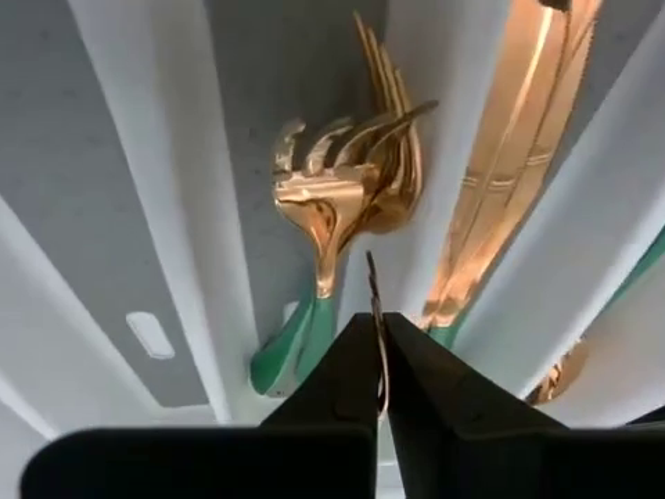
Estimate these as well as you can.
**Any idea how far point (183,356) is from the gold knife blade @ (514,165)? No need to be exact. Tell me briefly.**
15 cm or so.

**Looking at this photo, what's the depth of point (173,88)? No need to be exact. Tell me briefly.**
9 cm or so.

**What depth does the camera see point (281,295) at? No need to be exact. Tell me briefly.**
16 cm or so.

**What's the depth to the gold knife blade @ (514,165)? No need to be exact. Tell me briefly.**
Roughly 12 cm.

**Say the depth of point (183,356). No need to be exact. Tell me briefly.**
Around 19 cm.

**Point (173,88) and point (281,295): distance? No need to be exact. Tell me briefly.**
Around 9 cm.

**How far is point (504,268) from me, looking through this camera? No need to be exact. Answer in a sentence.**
That's 16 cm.

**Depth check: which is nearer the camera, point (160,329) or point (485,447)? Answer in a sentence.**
The nearer one is point (485,447).

